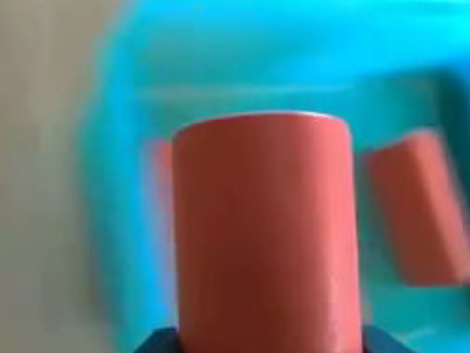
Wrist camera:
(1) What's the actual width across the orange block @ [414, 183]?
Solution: approx. 3 cm
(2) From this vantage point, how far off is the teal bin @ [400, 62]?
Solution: approx. 25 cm
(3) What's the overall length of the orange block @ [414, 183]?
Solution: approx. 6 cm
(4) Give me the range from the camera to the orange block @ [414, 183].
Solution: approx. 24 cm
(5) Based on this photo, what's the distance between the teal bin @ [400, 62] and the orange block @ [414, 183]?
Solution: approx. 6 cm
